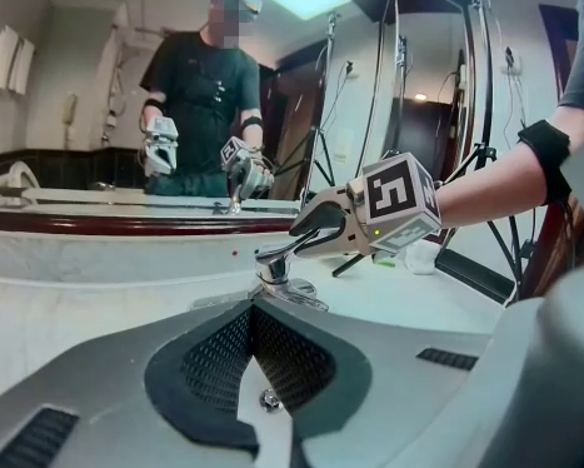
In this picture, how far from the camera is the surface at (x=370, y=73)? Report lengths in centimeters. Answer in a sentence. In camera coordinates, the surface at (x=370, y=73) has a depth of 81.9 centimetres.
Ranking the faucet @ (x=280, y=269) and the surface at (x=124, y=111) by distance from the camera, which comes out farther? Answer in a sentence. Out of the faucet @ (x=280, y=269) and the surface at (x=124, y=111), the one further from the camera is the surface at (x=124, y=111).
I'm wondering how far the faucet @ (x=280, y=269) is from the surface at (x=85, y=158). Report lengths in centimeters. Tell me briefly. Straight-line distance, the surface at (x=85, y=158) to the faucet @ (x=280, y=269): 181.1 centimetres.
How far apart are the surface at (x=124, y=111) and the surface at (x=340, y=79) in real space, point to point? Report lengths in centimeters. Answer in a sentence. The estimated distance from the surface at (x=340, y=79) to the surface at (x=124, y=111) is 203.2 centimetres.
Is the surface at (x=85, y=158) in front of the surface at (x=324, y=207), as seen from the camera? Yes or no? no
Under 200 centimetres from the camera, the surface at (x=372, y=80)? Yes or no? yes
